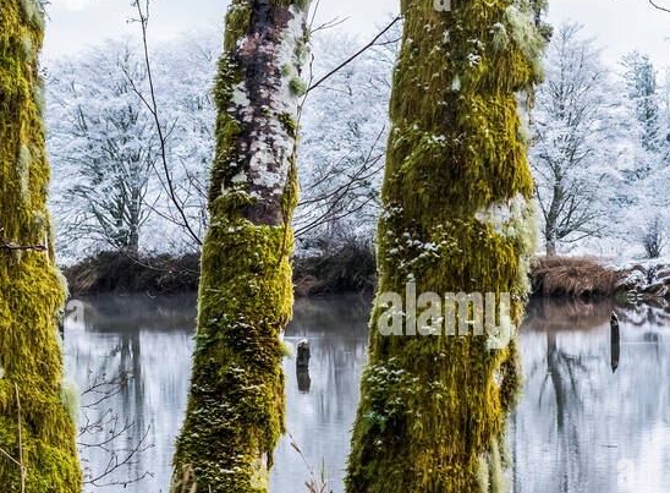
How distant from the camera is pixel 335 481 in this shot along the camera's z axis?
11070mm

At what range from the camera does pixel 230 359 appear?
4.93 m

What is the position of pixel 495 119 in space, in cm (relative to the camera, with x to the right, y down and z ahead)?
(63, -49, 374)

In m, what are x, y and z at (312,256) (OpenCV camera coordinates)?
(-0.74, 0.39, 33.61)

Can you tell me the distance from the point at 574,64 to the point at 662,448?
2471 cm

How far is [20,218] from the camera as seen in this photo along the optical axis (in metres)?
3.26

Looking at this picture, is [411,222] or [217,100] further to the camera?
[217,100]

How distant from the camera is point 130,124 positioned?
1509 inches

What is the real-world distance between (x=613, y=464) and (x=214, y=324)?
979cm

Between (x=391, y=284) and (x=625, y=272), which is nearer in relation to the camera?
(x=391, y=284)

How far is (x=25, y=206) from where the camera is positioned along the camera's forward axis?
10.7ft

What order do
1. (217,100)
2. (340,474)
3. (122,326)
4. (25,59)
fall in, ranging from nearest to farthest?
1. (25,59)
2. (217,100)
3. (340,474)
4. (122,326)

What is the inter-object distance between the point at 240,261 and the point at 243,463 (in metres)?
1.04

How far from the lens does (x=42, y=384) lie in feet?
10.5

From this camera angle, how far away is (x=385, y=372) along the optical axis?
3.59 meters

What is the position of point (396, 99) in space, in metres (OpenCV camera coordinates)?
(0.26, -0.59, 3.98)

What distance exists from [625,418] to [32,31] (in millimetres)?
14375

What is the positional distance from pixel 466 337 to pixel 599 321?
28.5 m

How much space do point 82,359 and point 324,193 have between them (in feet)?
53.7

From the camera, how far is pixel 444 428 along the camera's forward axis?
11.4 feet

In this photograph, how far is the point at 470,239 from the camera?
3617 millimetres

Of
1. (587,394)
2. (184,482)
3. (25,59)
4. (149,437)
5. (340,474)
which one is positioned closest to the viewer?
(25,59)

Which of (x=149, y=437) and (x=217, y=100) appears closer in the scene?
(x=217, y=100)
